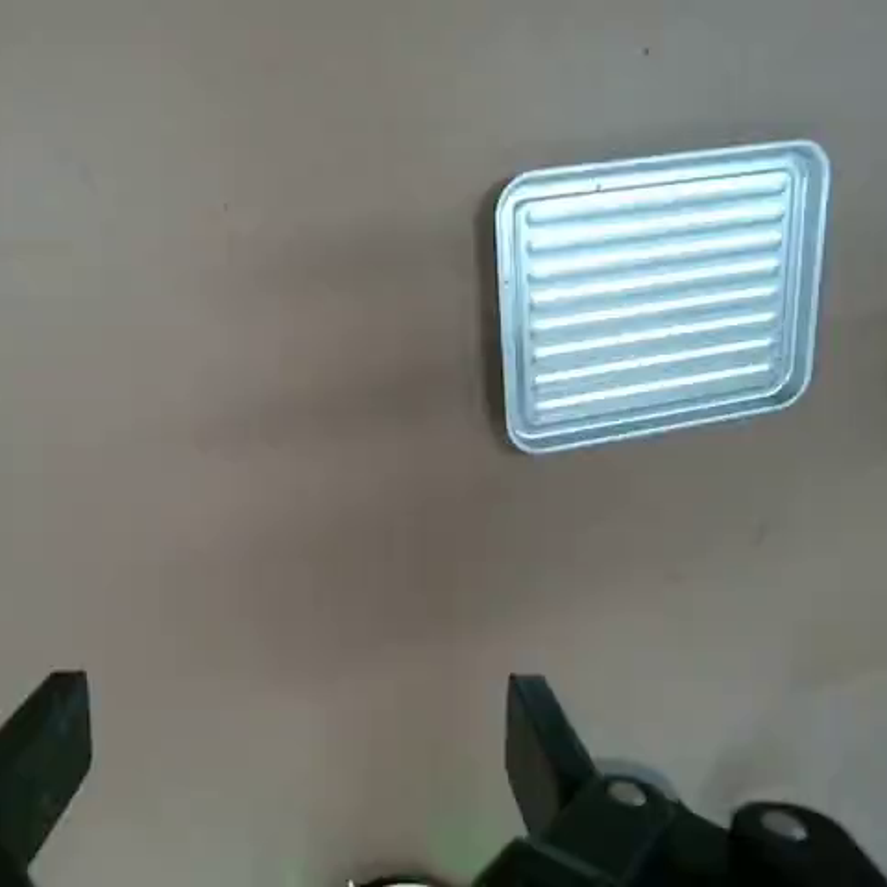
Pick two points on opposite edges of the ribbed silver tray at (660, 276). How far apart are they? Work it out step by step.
True span ~ 20.0 cm
Edges: (652, 159), (683, 425)
Apparent span = sqrt((683 - 652)**2 + (425 - 159)**2) = 268 px
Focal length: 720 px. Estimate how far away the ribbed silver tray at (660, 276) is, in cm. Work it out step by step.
Distance = focal length * true span / apparent span = 720 * 20.0 / 268 = 53.7 cm
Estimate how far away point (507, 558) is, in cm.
57.4
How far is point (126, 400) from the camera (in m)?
0.480
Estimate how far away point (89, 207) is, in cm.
44.1
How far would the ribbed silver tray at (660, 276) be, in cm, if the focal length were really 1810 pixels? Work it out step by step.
Distance = focal length * true span / apparent span = 1810 * 20.0 / 268 = 135.1 cm
